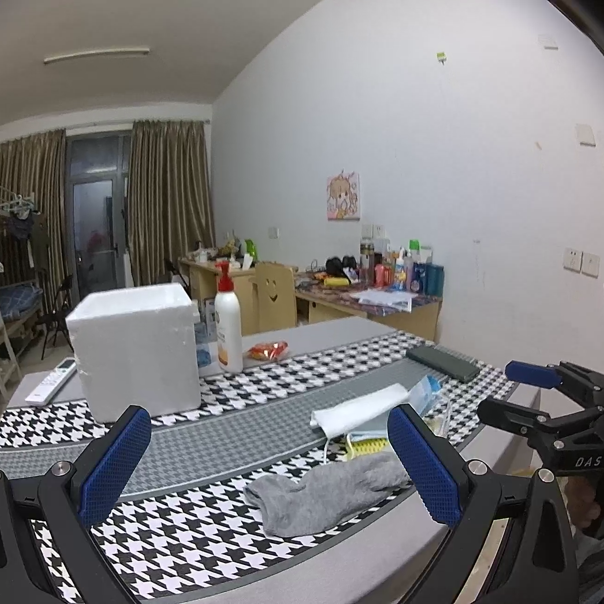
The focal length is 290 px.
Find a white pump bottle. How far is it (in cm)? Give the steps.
Pixel: (228, 325)
Opposite edges: (224, 260), (231, 372)
Apparent size = sqrt((231 - 224)**2 + (372 - 260)**2) = 112 px
Real size ~ 19.9 cm
Distance = focal length * real size / apparent size = 290 * 19.9 / 112 = 51.5 cm
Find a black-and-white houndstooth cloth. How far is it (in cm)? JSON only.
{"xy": [183, 539], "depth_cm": 19.4}
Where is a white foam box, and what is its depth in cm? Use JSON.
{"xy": [137, 349], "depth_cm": 34.3}
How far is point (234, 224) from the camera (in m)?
3.216
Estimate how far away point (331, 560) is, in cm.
17.4
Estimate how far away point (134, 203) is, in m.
3.248
